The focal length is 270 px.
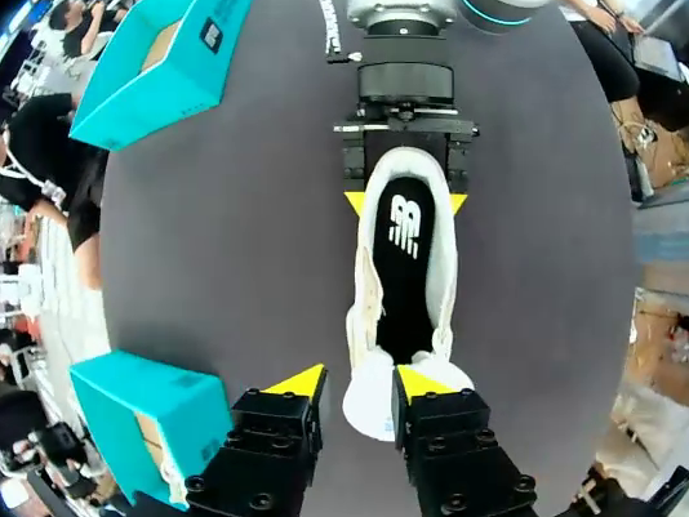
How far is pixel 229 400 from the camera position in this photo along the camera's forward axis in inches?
13.55

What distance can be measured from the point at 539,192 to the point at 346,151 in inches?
9.65

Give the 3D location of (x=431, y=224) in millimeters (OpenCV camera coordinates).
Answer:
(85, -33, 257)

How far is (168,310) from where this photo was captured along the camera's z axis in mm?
362

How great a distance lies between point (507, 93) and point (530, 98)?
39mm

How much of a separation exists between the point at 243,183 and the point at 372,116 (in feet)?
0.642

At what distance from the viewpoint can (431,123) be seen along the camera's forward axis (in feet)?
0.667

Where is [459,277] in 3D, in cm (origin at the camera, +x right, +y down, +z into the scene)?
(13.2, 2.2, 29.2)

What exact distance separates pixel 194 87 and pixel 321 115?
7.68 inches

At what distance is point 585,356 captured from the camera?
0.841 ft

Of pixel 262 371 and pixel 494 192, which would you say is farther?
pixel 262 371

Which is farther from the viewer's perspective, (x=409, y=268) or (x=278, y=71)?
(x=278, y=71)

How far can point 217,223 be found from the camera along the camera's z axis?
34.4 cm

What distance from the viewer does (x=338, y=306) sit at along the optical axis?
0.316 meters

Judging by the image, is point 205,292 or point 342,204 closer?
point 342,204

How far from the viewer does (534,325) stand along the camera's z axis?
10.79 inches

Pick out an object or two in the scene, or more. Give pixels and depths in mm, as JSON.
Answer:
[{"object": "insole", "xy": [403, 263], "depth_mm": 267}]

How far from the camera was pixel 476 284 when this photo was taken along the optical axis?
0.288 metres
